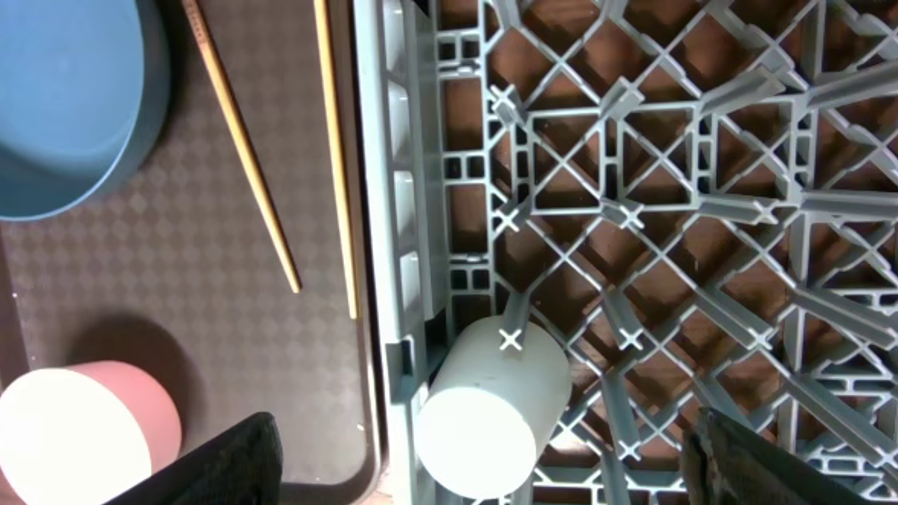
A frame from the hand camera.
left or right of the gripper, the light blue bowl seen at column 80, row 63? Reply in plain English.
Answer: To bring the tool in line with the light blue bowl, nudge it left.
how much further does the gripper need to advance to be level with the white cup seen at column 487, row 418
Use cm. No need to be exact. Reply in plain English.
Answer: Along the tool axis, the white cup seen at column 487, row 418 sits beyond the tool tip by 11 centimeters.
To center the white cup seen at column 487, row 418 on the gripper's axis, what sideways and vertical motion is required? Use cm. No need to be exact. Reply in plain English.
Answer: The alignment correction needed for the white cup seen at column 487, row 418 in gripper coordinates is 1 centimeter right and 8 centimeters down.
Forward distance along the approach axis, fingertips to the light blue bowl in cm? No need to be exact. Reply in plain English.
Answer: The axial distance from the jaws to the light blue bowl is 28 centimeters.
